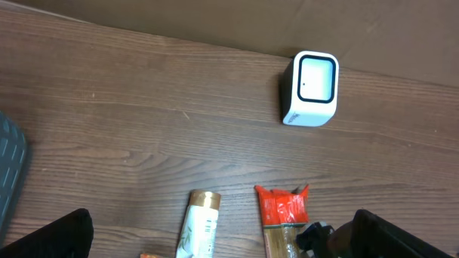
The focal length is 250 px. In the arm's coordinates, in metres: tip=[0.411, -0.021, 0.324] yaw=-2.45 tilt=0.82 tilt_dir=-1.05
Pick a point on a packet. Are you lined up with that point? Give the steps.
Packet: pixel (281, 203)
Going straight down, the gripper lands at: (182, 224)
Error right in the picture ~ 0.173 m
Error up in the picture ~ 0.036 m
Picture right, in the arm's axes = (cos(yaw), sin(yaw)) = (cos(-2.45), sin(-2.45)) = (-0.770, -0.638)
Picture up, in the arm's axes = (-sin(yaw), cos(yaw)) = (0.638, -0.770)
Move = error right * picture right + error up * picture up = 0.173 * (-0.770, -0.638) + 0.036 * (0.638, -0.770) = (-0.110, -0.138) m
Target = tip + move = (0.411, -0.021) + (-0.110, -0.138) = (0.301, -0.159) m
Length of the move = sqrt((-0.110)**2 + (-0.138)**2) = 0.176 m
Lined up (within 0.02 m)? 0.176 >= 0.02, so no
